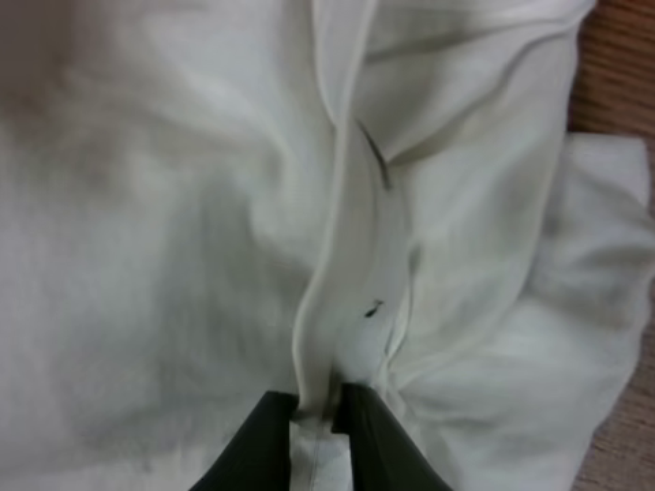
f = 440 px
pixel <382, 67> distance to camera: 10 centimeters
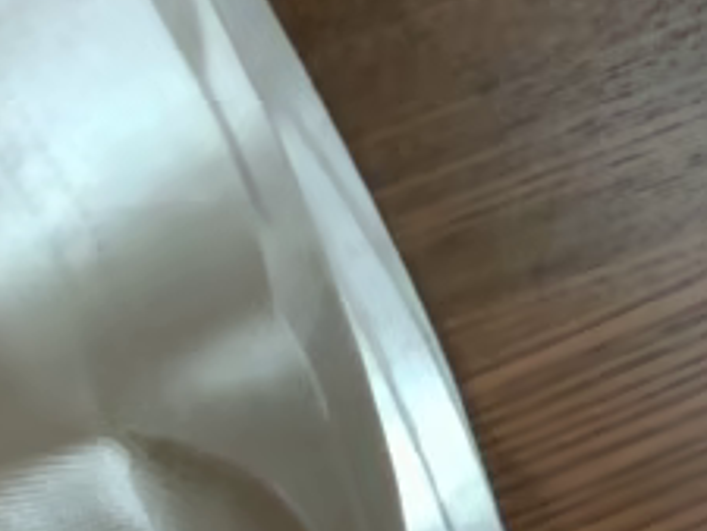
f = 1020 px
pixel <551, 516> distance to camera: 22 centimeters
